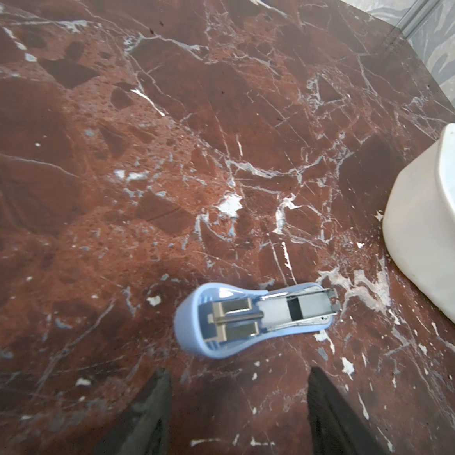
tool tip to the stapler seen at [255, 320]: 3.8 centimetres
forward distance from the fingertips along the gripper's axis to the tray seen at [453, 259]: 9.6 centimetres
lateral correction for the tray seen at [453, 259]: 15.4 centimetres to the right
